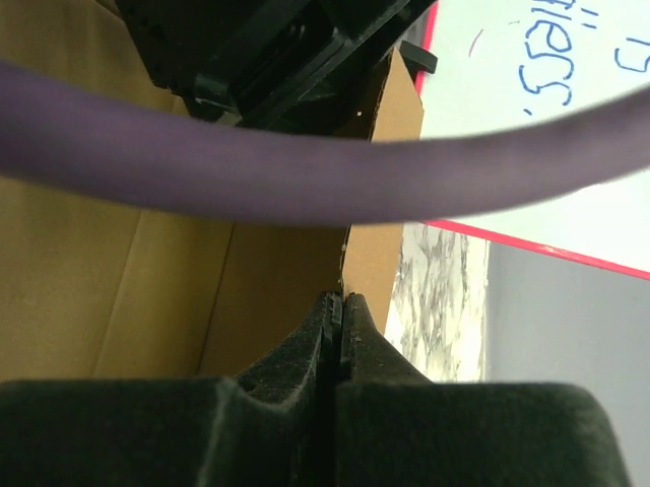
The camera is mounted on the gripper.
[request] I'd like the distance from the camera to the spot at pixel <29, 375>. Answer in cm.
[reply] 14.9cm.
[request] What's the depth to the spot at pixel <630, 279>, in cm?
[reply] 48.8cm.
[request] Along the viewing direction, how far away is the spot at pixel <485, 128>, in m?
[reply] 0.318m.
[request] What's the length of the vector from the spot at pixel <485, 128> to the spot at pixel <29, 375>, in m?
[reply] 0.302m.
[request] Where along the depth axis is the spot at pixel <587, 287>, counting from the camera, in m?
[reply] 0.518m.
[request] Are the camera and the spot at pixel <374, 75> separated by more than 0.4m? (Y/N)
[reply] N.
